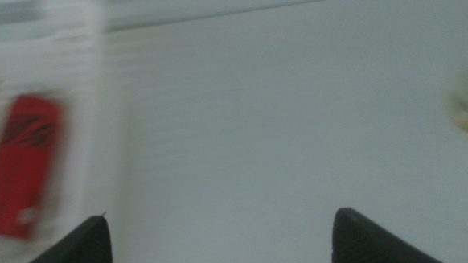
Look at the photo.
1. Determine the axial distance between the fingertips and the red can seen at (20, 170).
The red can seen at (20, 170) is 21.8 centimeters ahead.
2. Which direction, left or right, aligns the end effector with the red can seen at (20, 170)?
Left, I think.
